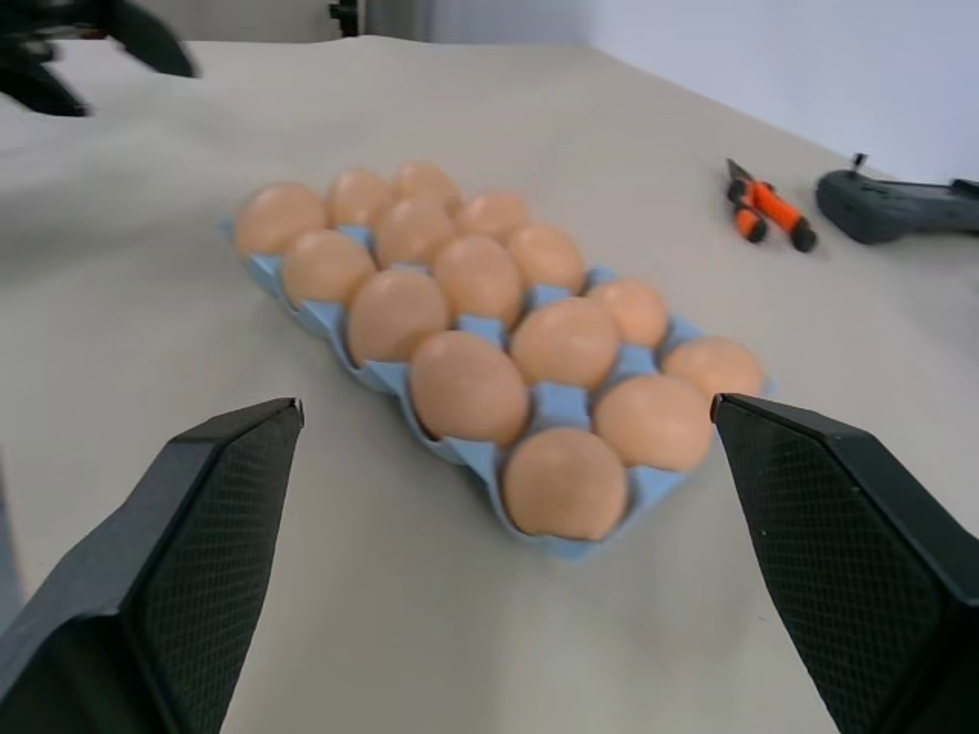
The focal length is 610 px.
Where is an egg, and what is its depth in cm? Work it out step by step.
Position in the image: (566, 485)
Endpoints: (502, 477), (627, 488)
Size in the image = sqrt((627 - 502)^2 + (488 - 477)^2) = 125 px
Physical size: about 4.3 cm
Distance = focal length * physical size / size in the image = 610 * 4.3 / 125 = 21.0 cm
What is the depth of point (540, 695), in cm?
18.1
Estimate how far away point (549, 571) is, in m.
0.217
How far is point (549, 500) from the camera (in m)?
0.201
